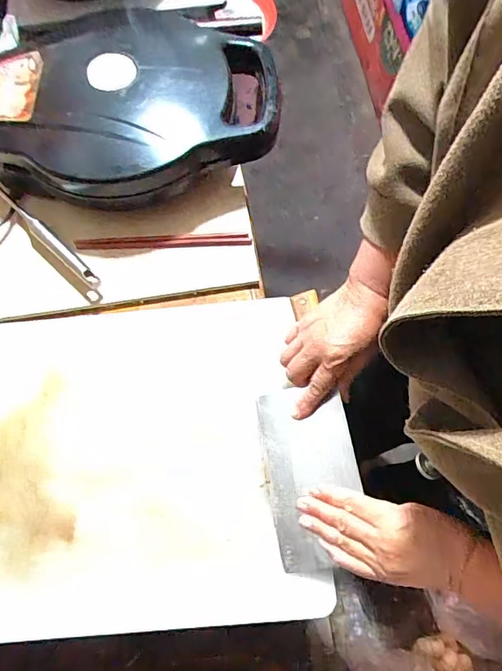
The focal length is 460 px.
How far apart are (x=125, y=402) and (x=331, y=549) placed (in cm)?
28.7

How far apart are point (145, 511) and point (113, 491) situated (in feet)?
0.142

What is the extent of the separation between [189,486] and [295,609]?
16.7 centimetres

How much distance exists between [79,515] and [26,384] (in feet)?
0.566

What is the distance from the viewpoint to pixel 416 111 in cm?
39.0

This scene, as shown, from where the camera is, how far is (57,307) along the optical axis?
600 mm

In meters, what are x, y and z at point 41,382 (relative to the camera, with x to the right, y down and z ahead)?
(-0.258, 0.057, 0.569)

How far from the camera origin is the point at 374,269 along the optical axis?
459 mm

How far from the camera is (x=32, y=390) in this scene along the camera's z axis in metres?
0.564

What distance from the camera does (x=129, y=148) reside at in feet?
1.834

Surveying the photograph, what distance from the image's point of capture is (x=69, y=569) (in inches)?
19.02

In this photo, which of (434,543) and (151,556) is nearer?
(434,543)

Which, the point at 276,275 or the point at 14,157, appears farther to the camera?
the point at 276,275

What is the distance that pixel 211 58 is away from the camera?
0.614 metres

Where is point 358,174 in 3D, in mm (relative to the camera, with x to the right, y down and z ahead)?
(368, -552, 1587)

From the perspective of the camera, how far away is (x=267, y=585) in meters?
0.475

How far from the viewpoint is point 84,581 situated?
47.9cm

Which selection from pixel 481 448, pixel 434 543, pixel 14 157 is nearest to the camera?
pixel 481 448

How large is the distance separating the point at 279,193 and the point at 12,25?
93.5 centimetres

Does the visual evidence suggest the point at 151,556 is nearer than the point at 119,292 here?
Yes

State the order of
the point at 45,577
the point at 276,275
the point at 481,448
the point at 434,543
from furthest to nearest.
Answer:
the point at 276,275, the point at 45,577, the point at 434,543, the point at 481,448

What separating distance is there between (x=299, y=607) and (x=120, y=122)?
1.901 feet

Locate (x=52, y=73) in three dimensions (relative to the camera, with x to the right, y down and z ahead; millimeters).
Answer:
(-254, -334, 592)
